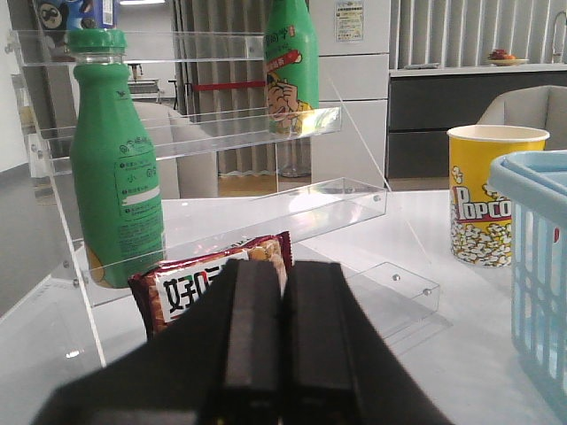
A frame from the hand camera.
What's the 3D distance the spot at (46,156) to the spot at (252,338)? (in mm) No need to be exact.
359
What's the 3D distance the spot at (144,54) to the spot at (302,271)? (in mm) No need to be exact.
442
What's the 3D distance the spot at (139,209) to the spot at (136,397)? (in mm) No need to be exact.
309
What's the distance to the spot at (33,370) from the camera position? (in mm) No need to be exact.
423
